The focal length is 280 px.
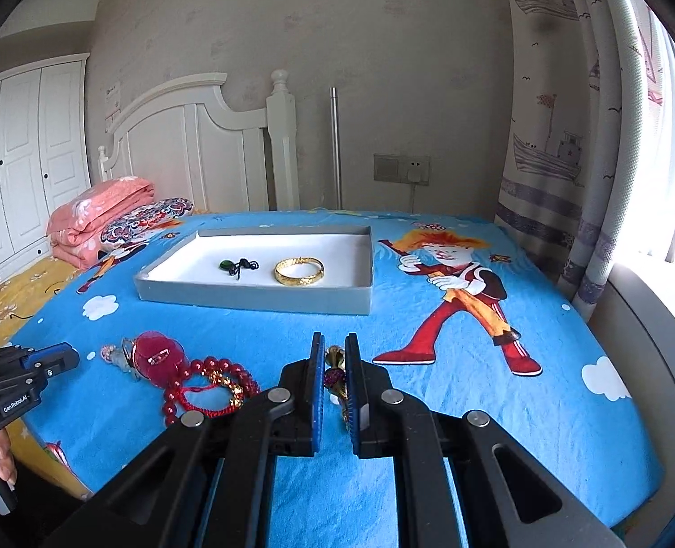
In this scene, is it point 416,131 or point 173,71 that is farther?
point 173,71

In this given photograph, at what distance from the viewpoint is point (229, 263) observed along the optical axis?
36.3 cm

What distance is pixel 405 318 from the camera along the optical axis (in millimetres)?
264

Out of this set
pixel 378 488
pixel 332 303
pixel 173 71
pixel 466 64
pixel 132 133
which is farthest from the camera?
pixel 132 133

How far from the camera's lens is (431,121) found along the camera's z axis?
0.707 meters

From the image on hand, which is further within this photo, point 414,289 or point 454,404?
point 414,289

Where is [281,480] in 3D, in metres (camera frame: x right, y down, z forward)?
(-0.033, 0.123, 0.128)

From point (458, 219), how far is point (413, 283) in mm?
309

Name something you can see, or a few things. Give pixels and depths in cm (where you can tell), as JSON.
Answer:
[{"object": "flowered pillow", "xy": [151, 219], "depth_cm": 73.2}, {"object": "green pendant", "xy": [229, 266], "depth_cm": 35.5}, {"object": "white headboard", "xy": [187, 145], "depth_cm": 97.4}, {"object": "gold bangle", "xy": [300, 271]}, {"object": "pink folded quilt", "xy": [102, 216], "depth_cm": 87.6}]

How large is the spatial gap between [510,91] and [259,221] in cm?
80.4

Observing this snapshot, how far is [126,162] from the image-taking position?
1170mm

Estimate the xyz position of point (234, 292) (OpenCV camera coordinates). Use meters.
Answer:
(-0.105, 0.019, 0.271)

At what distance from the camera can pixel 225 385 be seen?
0.614 feet

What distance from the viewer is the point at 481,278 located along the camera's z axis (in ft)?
1.063

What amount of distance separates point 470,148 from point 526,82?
1.104 feet

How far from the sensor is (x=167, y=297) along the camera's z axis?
0.945ft

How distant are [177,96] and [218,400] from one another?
1.274 meters

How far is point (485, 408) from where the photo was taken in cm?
16.3
